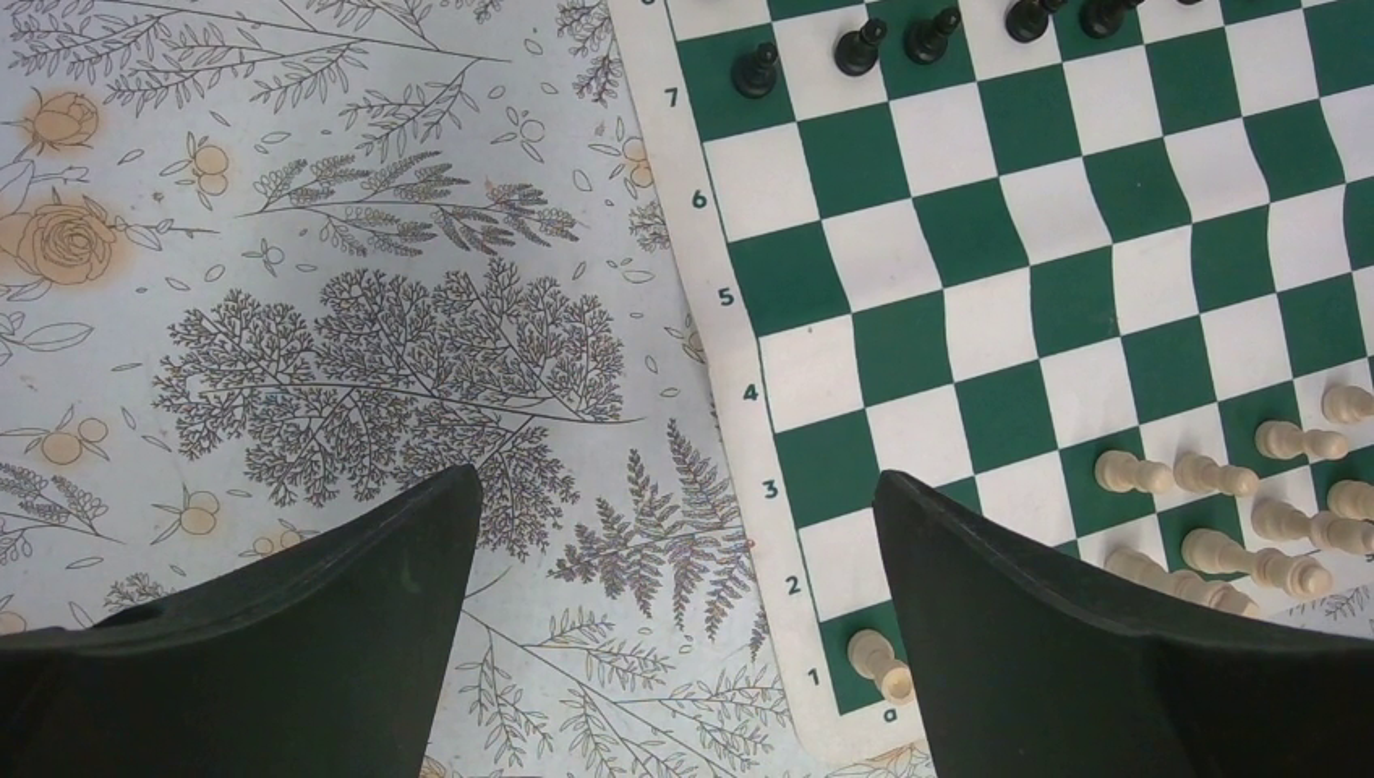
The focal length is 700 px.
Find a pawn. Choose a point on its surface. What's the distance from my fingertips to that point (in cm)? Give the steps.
Where the fingertips would meet: pixel (680, 484), depth ~ 14.9 cm
Pawn: pixel (1123, 474), depth ~ 26.4 cm
Ahead = object depth - fingertip depth = 26.4 - 14.9 = 11.5 cm
Right of the fingertips ~ 16.8 cm
Down from the fingertips ~ 1.1 cm
Total distance = sqrt(ahead**2 + right**2 + down**2) = sqrt(11.5**2 + 16.8**2 + 1.1**2) = 20.4 cm
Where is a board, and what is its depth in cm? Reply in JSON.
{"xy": [1023, 243], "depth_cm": 26.9}
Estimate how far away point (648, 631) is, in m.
0.256
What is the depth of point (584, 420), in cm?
25.0
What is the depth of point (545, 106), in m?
0.245
